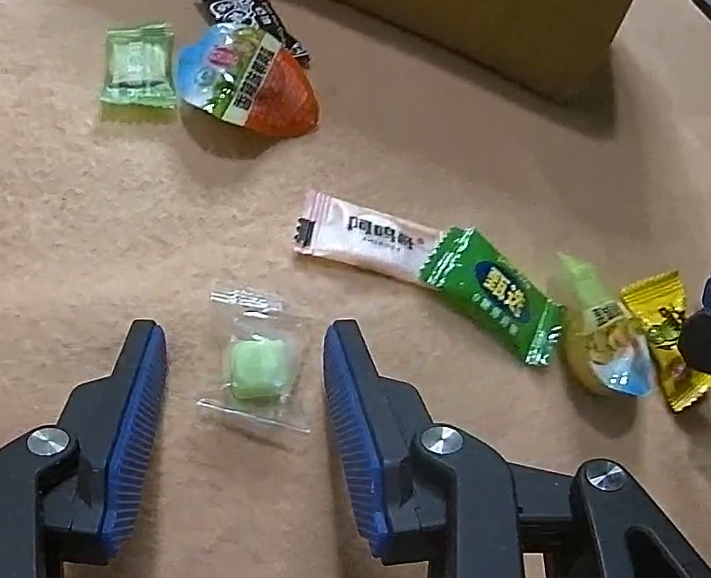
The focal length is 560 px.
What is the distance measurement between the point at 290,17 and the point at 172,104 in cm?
8.0

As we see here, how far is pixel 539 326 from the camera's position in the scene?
0.522 ft

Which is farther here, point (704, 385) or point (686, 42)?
point (686, 42)

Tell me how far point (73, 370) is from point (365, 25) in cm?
18.2

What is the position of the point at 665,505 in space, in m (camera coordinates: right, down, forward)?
(0.100, 0.071, 0.146)

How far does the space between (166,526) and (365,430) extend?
0.164 ft

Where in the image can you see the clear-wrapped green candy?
(253,365)

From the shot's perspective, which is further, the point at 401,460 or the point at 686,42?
the point at 686,42

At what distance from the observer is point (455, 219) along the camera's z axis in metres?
0.176

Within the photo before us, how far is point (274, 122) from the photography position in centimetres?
16.4

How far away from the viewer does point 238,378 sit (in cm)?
12.3

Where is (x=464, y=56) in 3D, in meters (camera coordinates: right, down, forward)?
(0.052, -0.100, 0.230)

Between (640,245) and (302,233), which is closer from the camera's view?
(302,233)

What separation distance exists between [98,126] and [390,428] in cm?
12.5

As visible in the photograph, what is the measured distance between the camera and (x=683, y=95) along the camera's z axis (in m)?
0.294

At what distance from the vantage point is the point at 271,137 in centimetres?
16.9

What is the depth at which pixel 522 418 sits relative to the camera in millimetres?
147

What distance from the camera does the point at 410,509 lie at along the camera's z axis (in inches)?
3.09
